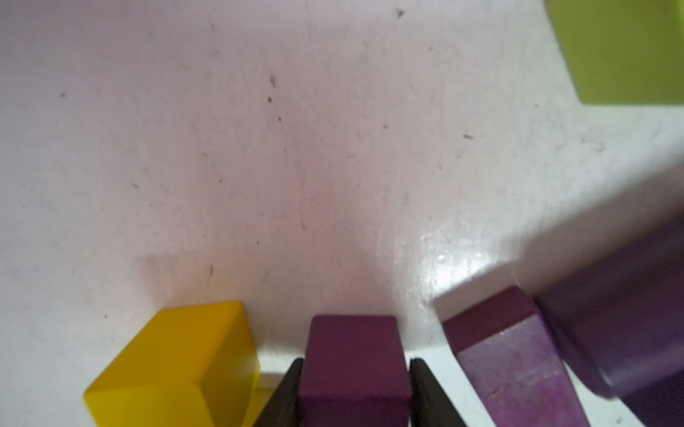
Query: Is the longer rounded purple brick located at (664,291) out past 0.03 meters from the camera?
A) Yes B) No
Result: A)
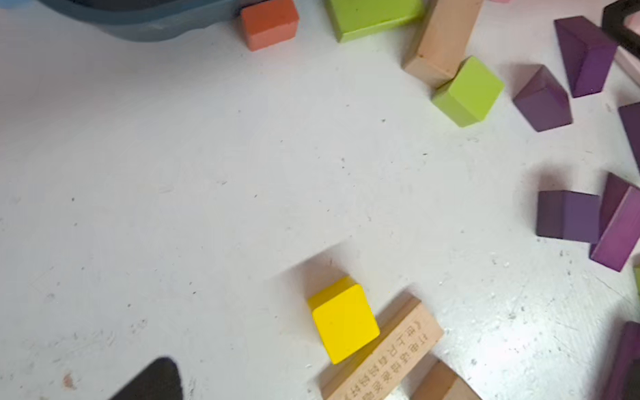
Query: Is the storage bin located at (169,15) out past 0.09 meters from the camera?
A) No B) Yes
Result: B)
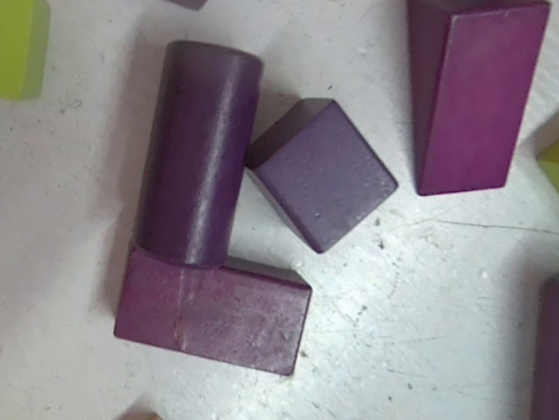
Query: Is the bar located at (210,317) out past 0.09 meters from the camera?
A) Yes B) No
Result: A)
